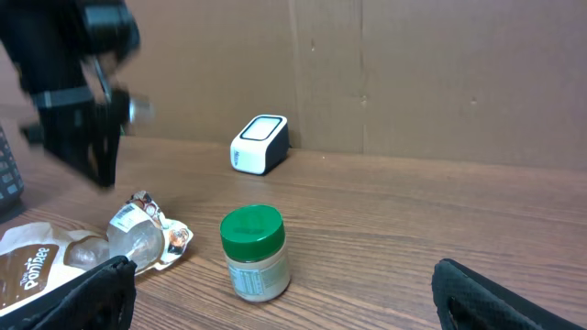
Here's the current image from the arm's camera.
Input: Which edge of the image, left or right, is the gripper closer to than the green-lidded jar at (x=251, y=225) is?
Output: right
Input: From the camera's view, which side of the gripper, right or left, is opposite the side the green-lidded jar is on?
Output: right
